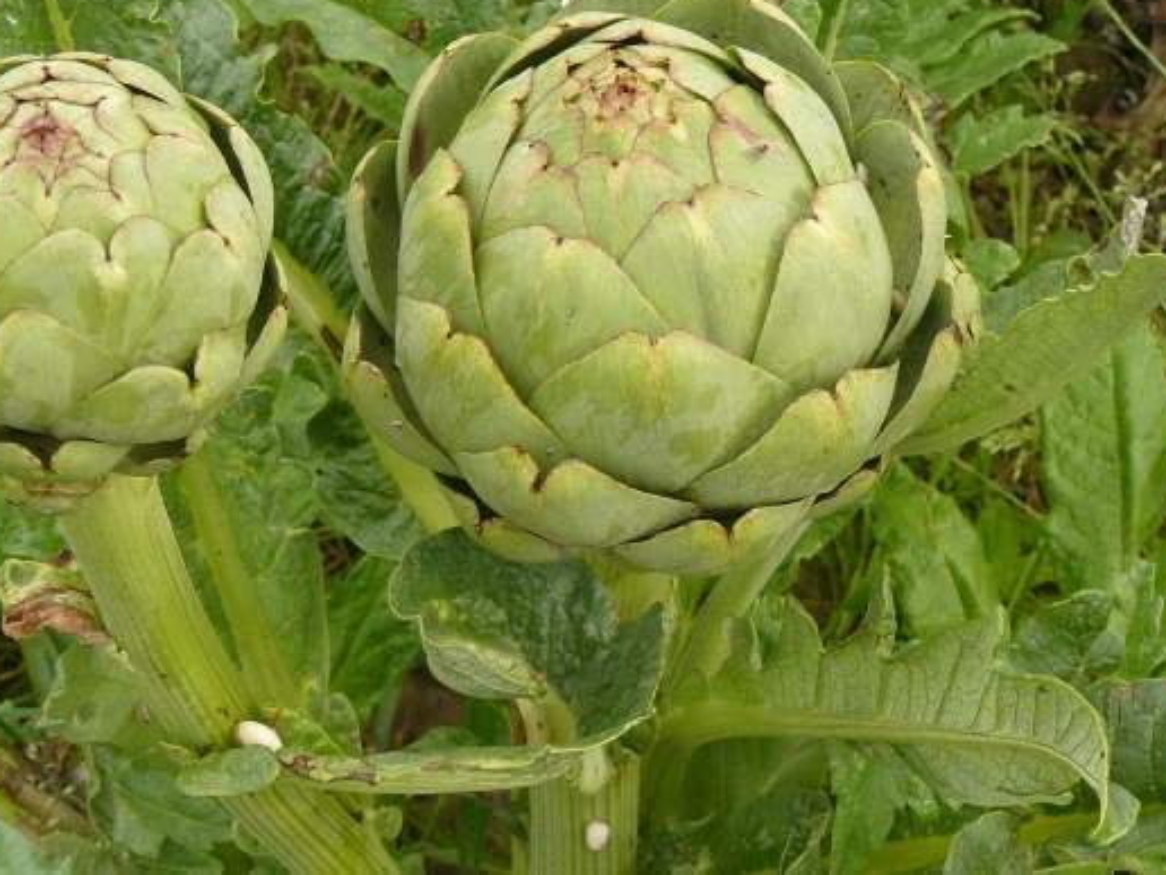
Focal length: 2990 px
I want to know how far the green leaf at (898, 711) is from the camera. In m, please. Number only. -> 0.495
